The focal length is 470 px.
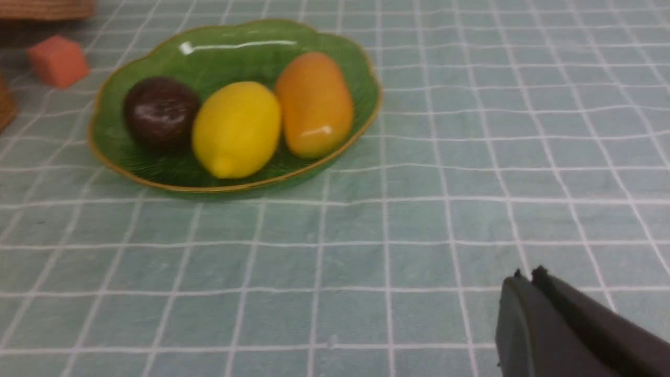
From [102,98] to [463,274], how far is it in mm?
338

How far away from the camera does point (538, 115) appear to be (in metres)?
0.447

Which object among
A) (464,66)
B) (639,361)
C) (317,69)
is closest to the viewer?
(639,361)

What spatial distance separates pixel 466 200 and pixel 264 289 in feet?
0.554

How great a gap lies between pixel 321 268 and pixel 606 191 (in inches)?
9.20

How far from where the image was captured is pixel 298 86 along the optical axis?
389 millimetres

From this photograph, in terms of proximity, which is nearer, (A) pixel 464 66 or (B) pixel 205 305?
(B) pixel 205 305

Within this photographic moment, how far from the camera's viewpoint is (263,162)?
1.202 ft

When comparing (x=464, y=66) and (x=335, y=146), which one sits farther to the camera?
(x=464, y=66)

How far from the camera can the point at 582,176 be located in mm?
388

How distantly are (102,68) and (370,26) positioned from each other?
309 mm

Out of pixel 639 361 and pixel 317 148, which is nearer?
pixel 639 361

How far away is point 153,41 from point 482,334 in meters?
0.495

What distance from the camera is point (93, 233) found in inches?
14.03

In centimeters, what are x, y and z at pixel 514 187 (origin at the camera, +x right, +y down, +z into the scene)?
(13.5, -0.7, 38.0)

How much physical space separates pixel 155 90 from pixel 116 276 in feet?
0.467

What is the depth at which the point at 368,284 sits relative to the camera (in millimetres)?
319

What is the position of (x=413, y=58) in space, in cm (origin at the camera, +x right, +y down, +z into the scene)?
(7.6, -15.3, 52.4)

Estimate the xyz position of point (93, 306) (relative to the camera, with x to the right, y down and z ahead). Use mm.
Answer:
(-164, 71, 312)

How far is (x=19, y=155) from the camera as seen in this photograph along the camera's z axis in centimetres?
42.1

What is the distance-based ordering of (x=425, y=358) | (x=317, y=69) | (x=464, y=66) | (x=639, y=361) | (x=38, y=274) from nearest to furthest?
(x=639, y=361)
(x=425, y=358)
(x=38, y=274)
(x=317, y=69)
(x=464, y=66)

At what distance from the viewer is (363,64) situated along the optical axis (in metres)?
0.448

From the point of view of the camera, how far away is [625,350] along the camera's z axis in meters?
0.080
